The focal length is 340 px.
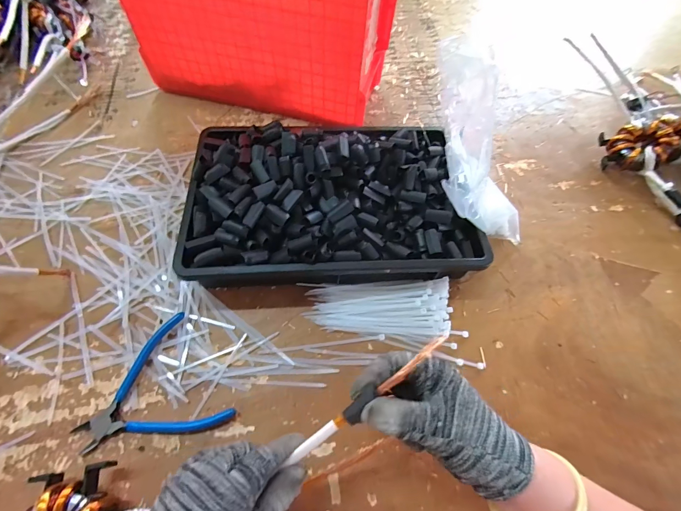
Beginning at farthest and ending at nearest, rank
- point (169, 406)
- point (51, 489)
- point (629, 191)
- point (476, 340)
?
point (629, 191), point (476, 340), point (169, 406), point (51, 489)

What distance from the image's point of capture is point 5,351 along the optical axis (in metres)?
0.374

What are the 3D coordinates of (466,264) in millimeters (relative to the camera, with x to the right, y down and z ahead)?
(152, 11, 403)

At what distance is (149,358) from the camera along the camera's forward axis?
377mm

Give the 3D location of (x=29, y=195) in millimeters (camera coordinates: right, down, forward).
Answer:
(-451, -87, 487)

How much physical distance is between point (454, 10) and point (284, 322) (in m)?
0.899

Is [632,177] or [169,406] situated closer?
[169,406]

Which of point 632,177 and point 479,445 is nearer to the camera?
point 479,445

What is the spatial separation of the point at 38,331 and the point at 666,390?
73.1cm

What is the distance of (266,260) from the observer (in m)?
0.381

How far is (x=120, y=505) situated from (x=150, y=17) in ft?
2.045

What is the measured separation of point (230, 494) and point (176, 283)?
0.277m

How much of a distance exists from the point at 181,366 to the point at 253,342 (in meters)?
0.081

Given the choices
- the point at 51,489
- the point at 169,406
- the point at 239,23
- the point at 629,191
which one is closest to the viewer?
the point at 51,489

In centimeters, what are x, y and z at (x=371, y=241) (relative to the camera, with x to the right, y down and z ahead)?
(3.6, -1.7, 40.0)

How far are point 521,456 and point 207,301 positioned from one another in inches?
13.94

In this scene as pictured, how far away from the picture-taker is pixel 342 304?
41.6 centimetres

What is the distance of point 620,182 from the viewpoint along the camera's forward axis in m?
0.558

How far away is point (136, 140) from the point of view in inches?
21.93

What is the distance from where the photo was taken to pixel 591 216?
1.698 feet

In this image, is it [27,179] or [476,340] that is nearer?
[476,340]

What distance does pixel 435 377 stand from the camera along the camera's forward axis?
257 mm

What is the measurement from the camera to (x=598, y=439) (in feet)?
1.184
